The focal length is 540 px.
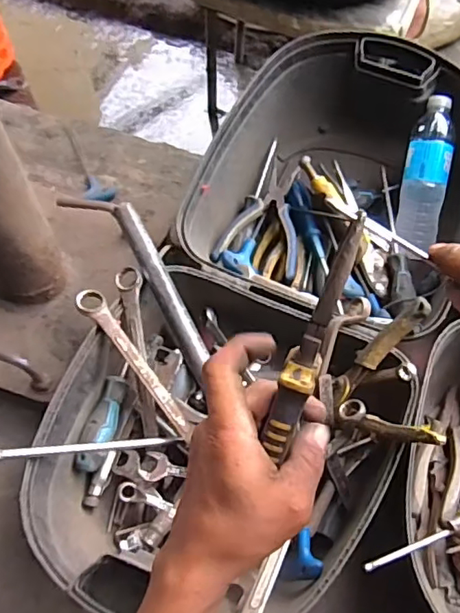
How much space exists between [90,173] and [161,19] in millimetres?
689

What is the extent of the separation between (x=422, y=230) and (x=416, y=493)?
0.37 m

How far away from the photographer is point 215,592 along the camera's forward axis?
11.57 inches

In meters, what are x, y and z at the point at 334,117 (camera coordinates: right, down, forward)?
(0.166, -0.277, 0.851)

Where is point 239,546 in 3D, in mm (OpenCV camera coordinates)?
(6, 132, 283)

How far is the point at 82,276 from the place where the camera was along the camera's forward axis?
0.79m

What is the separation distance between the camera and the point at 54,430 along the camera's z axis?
58.8cm

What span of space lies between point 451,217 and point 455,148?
0.09 meters

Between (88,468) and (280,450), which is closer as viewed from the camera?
(280,450)

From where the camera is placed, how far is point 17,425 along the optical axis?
29.54 inches

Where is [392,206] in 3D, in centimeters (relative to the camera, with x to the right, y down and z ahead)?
(24.0, -13.8, 78.5)

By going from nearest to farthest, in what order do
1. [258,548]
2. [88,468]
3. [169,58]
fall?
1. [258,548]
2. [88,468]
3. [169,58]

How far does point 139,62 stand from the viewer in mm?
1466

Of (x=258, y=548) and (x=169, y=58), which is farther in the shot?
(x=169, y=58)

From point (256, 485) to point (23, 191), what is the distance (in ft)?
1.58

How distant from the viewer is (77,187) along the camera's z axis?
985 millimetres

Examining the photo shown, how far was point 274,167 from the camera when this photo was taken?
846 millimetres

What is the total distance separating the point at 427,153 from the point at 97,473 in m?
0.59

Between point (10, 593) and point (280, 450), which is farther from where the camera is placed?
point (10, 593)

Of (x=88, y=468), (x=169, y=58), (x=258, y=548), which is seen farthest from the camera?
(x=169, y=58)

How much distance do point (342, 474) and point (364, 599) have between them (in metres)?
0.15

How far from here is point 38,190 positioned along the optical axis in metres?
0.94

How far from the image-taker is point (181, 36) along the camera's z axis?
1.49m
